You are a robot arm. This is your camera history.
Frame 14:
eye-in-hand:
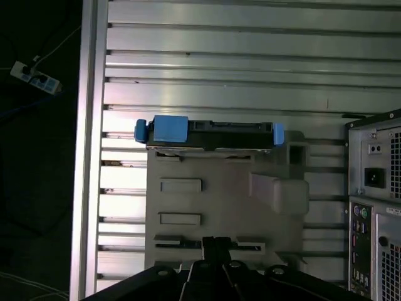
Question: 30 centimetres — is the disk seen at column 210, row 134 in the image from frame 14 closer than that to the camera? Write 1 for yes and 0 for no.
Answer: 1

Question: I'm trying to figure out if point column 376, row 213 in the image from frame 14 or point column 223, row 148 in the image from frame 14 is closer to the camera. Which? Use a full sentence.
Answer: Depth-wise, of point column 376, row 213 in the image from frame 14 and point column 223, row 148 in the image from frame 14, the nearer is point column 223, row 148 in the image from frame 14.

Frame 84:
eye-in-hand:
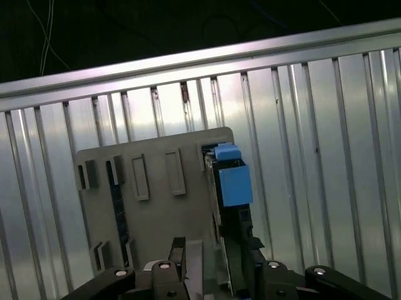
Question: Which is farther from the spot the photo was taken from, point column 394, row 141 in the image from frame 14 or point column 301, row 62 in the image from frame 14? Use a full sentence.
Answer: Between point column 394, row 141 in the image from frame 14 and point column 301, row 62 in the image from frame 14, the one lying at greater depth is point column 301, row 62 in the image from frame 14.

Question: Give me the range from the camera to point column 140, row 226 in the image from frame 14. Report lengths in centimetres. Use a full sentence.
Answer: In camera coordinates, point column 140, row 226 in the image from frame 14 has a depth of 34.6 centimetres.

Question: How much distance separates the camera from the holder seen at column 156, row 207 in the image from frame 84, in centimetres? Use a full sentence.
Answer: The holder seen at column 156, row 207 in the image from frame 84 is at a depth of 32.2 centimetres.

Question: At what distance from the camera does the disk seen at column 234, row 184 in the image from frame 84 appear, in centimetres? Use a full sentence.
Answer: The camera sees the disk seen at column 234, row 184 in the image from frame 84 at a depth of 16.8 centimetres.

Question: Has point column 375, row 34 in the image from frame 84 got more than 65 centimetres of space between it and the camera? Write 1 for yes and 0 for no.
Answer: 0

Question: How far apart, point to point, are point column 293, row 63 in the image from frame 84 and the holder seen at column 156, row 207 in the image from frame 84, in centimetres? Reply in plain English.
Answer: Straight-line distance, point column 293, row 63 in the image from frame 84 to the holder seen at column 156, row 207 in the image from frame 84: 25.6 centimetres.

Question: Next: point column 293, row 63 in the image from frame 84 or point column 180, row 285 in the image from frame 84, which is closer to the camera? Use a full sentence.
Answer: Of point column 293, row 63 in the image from frame 84 and point column 180, row 285 in the image from frame 84, the camera is closer to point column 180, row 285 in the image from frame 84.

